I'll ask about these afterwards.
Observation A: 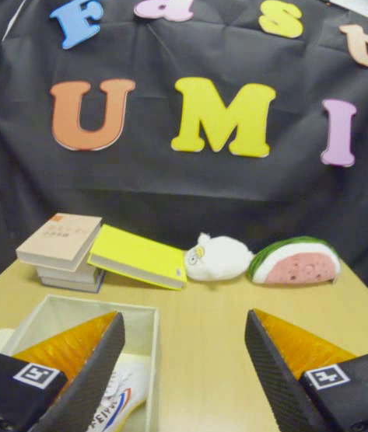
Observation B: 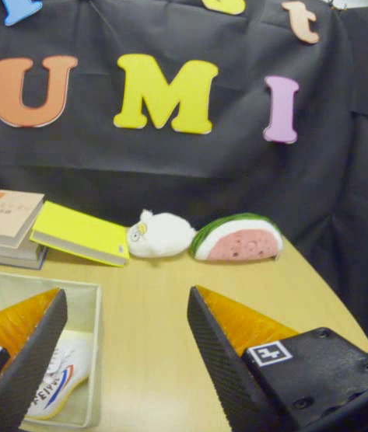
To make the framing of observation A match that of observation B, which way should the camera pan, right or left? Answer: right
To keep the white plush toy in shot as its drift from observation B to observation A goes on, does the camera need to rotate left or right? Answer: right
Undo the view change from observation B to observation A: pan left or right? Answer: right
